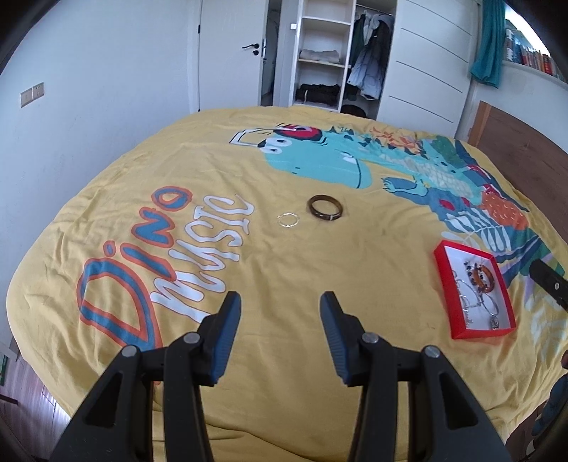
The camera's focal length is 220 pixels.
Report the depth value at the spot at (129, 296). 10.2 inches
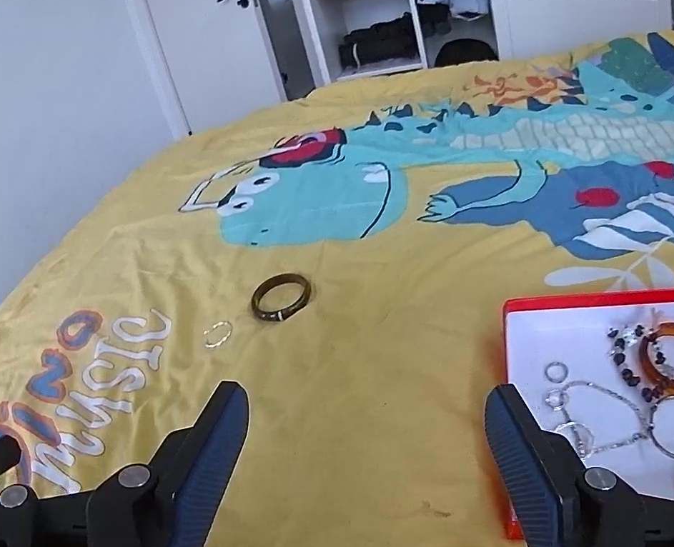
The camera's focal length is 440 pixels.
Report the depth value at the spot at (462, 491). 11.2 inches
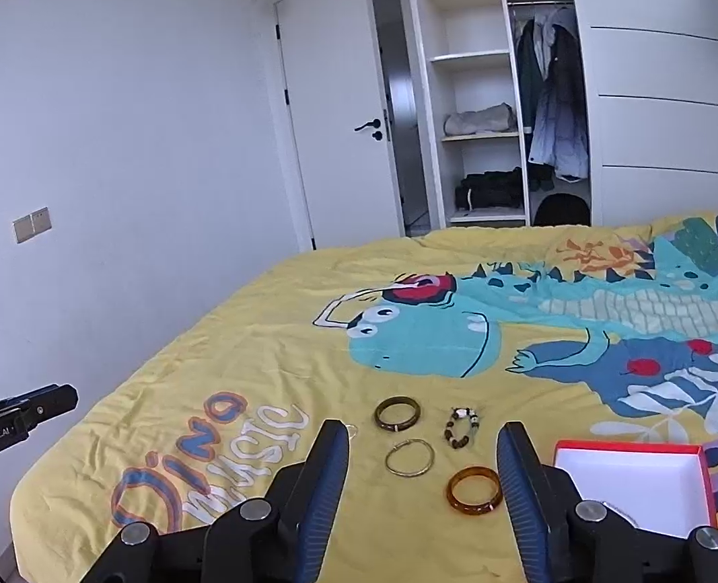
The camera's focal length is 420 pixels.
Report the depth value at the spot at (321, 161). 95.1 inches
